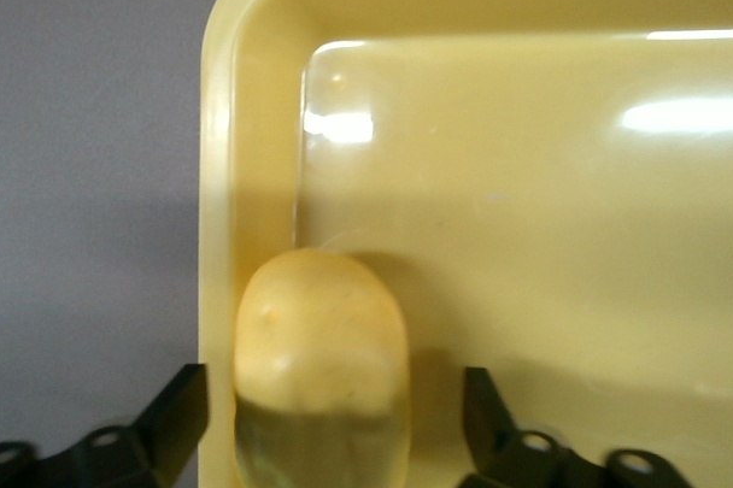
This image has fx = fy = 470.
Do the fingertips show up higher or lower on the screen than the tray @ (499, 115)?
lower
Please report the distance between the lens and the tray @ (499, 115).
approximately 163 mm
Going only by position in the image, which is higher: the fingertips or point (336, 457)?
the fingertips
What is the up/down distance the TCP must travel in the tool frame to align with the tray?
up: 100 mm
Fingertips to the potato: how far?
approximately 26 mm
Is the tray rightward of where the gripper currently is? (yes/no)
yes
